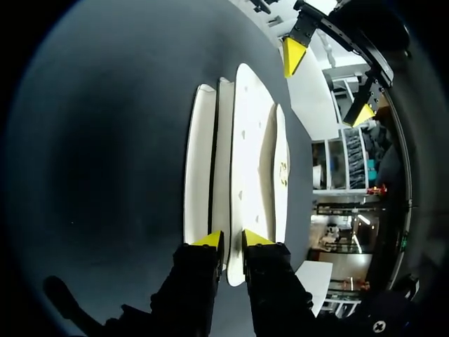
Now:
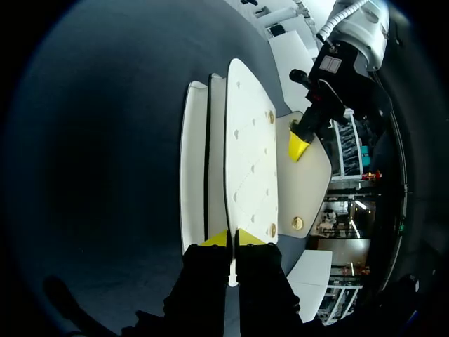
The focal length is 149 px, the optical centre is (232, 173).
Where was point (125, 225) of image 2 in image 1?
[118, 204]
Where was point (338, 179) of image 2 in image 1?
[343, 192]
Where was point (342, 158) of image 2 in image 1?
[348, 171]
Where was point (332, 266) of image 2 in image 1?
[332, 280]
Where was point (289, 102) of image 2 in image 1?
[296, 109]
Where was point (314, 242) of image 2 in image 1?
[315, 255]
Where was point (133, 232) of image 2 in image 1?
[126, 212]
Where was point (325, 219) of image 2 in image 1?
[328, 233]
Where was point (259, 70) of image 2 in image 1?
[268, 75]
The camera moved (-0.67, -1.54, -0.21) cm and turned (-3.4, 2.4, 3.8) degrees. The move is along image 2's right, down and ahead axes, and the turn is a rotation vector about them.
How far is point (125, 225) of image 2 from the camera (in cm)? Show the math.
In image 1: (118, 204)
Lens distortion: too large to triangulate
Depth by eye: about 8.6 cm
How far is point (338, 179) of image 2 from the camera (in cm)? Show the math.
In image 1: (343, 192)
Lens distortion: too large to triangulate
Depth by eye: about 191.1 cm
